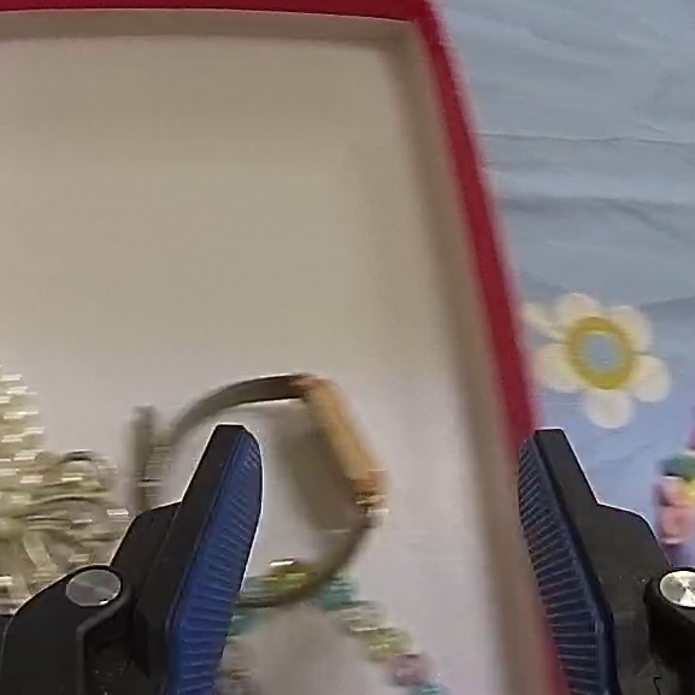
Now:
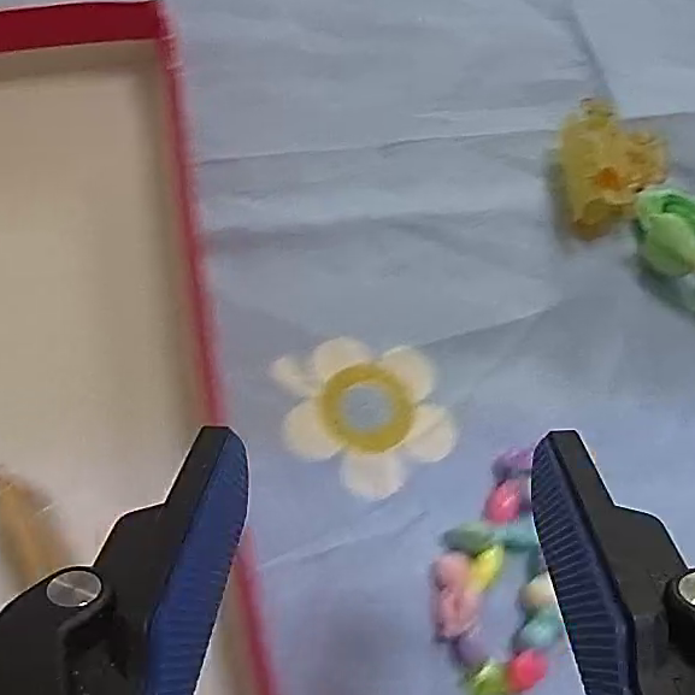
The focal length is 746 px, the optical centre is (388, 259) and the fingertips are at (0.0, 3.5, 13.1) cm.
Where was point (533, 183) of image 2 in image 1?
out of view
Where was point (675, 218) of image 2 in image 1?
out of view
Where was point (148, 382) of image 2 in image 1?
[419, 314]
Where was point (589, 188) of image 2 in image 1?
out of view
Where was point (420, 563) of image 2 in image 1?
[646, 483]
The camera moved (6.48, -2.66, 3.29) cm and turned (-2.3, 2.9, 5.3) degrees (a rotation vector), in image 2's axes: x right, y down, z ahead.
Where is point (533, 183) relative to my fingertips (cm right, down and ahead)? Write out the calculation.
Same point in image 1: out of view, so can't triangulate
Depth by eye: about 25.3 cm
Right of the camera = (x - centre x) * depth / focal length = (533 - 388) * 25.3 / 746 = 4.9 cm
Down from the camera = (y - centre y) * depth / focal length = (183 - 259) * 25.3 / 746 = -2.6 cm
Offset = (right, down, depth) - fingertips = (4.9, -2.6, 25.3) - (0.0, 3.5, 13.1) = (4.9, -6.1, 12.2) cm
If I closed now, would that point be between the fingertips? no
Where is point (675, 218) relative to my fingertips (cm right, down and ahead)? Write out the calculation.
Same point in image 1: out of view, so can't triangulate
Depth by eye: about 23.7 cm
Right of the camera: about 9.6 cm
Down from the camera: about -1.4 cm
Offset = (right, down, depth) - fingertips = (9.6, -1.4, 23.7) - (0.0, 3.5, 13.1) = (9.6, -4.9, 10.6) cm
If I closed now, would that point be between the fingertips? no
